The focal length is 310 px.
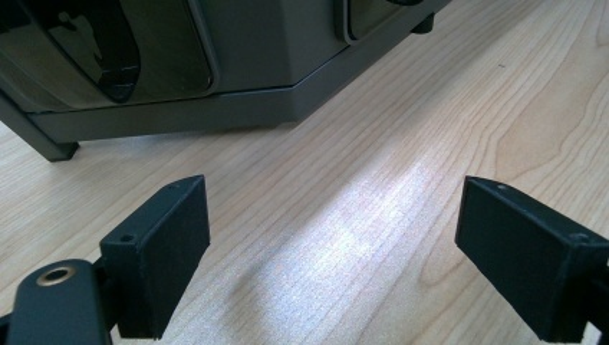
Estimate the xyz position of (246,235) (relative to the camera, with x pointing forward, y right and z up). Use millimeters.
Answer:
(148, -28, -29)

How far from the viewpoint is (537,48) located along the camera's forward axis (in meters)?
0.232

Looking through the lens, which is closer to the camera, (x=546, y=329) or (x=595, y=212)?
(x=546, y=329)

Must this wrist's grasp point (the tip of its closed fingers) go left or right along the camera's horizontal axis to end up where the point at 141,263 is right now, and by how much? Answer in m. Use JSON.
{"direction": "left", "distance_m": 0.044}

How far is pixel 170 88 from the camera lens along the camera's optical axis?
0.550 feet

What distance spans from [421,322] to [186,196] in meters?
0.095

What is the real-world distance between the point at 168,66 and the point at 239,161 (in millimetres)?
61

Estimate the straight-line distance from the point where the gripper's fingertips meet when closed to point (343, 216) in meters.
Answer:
0.039

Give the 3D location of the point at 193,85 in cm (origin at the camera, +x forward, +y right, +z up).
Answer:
(16.6, -5.9, 4.7)

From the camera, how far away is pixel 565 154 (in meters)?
0.163

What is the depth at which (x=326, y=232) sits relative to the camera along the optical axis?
145 mm

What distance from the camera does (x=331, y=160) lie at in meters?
0.174

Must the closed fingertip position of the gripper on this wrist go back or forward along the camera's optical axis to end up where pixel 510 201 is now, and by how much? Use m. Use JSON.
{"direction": "back", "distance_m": 0.040}

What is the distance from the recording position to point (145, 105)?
178 mm

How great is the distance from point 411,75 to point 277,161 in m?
0.120

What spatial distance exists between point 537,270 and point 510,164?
0.371 ft

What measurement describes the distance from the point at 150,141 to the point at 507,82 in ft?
0.794

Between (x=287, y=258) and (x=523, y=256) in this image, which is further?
(x=287, y=258)

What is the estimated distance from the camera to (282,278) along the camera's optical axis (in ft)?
0.433

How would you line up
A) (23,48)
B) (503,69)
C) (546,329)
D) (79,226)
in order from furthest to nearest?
(503,69) > (79,226) > (23,48) > (546,329)

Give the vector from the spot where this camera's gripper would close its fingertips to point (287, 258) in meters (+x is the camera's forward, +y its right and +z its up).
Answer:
(0.024, -0.017, -0.030)

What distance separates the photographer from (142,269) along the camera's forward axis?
0.217 ft

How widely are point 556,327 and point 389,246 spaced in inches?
2.89

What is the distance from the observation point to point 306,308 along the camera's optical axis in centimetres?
12.3

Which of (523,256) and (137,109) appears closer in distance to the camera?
(523,256)

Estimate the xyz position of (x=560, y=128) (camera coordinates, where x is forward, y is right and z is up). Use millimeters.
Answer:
(175, 145, 25)

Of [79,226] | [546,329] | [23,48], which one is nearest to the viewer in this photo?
[546,329]
